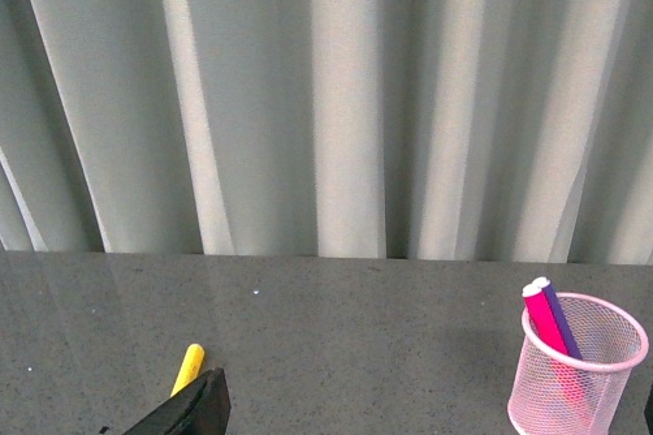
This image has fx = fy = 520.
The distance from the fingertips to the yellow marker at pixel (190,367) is 40.4 cm.
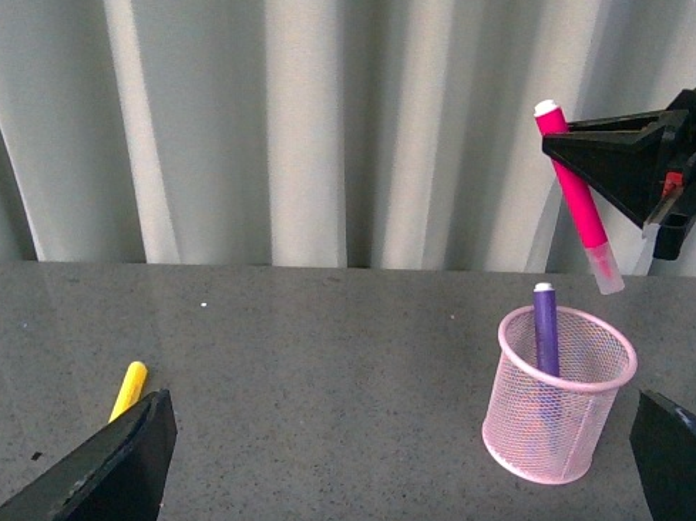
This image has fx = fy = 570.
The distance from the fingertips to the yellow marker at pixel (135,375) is 41.1 cm.
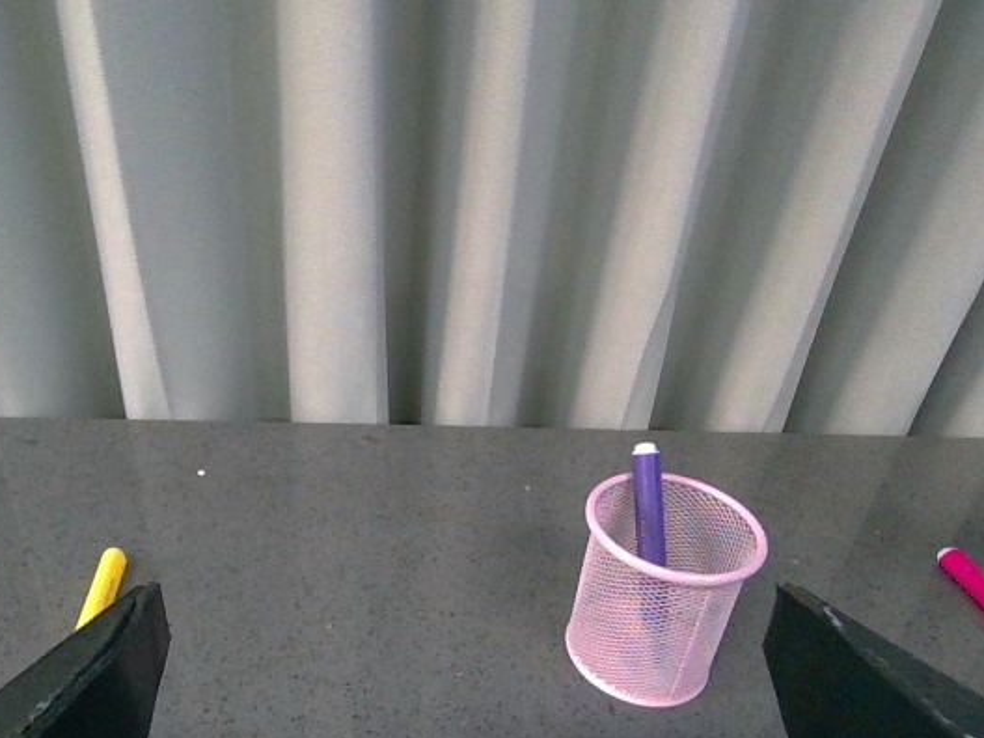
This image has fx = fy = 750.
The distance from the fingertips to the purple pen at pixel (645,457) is 32.6 cm.
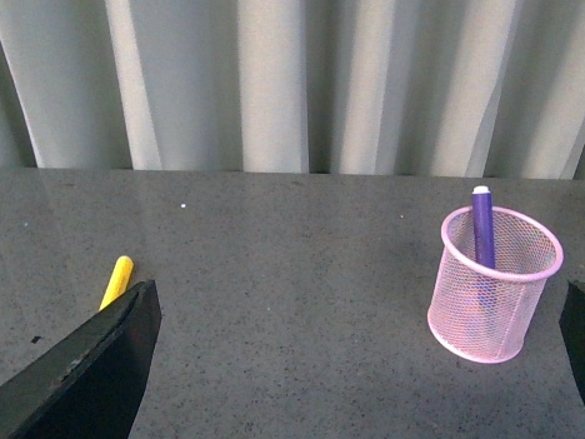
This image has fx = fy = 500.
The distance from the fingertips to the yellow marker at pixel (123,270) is 41.2 cm.
